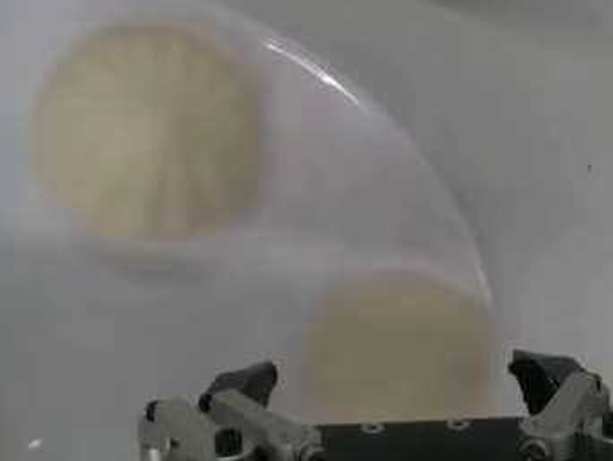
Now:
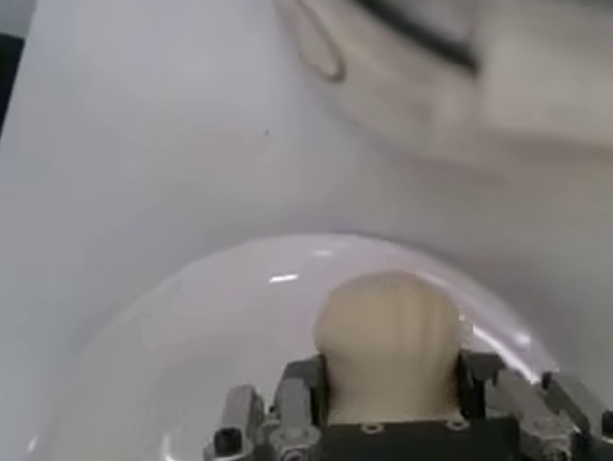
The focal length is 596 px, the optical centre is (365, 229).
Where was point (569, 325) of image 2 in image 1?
[458, 166]
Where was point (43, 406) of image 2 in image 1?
out of view
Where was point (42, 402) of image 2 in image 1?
out of view
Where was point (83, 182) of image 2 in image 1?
out of view
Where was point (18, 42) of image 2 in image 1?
out of view
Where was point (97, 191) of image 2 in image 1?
out of view
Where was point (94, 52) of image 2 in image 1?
out of view
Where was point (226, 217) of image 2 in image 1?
out of view
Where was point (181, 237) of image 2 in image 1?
out of view
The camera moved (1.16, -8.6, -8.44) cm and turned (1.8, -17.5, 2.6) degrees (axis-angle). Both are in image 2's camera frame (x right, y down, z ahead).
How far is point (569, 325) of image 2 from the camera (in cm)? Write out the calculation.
Match in image 1: (458, 166)
Lens distortion: small
With the camera's turn undone = (458, 166) rotated by (-1.8, 17.5, -2.6) degrees = (657, 171)
Shift in y = 171 - 325 = -154 px
Pixels from centre = 171 - 229 = -58 px
Depth = (focal length * move down - pixels from centre * move ahead) / shift = (596 * (-8.6) - (-58) * (-8.44)) / (-154) = (-5125.6 - 489.52) / (-154) = -5615.12 / (-154) = 36.5 cm
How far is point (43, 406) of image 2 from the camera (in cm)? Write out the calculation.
Match in image 1: out of view, so can't triangulate
Depth ≈ 33.4 cm
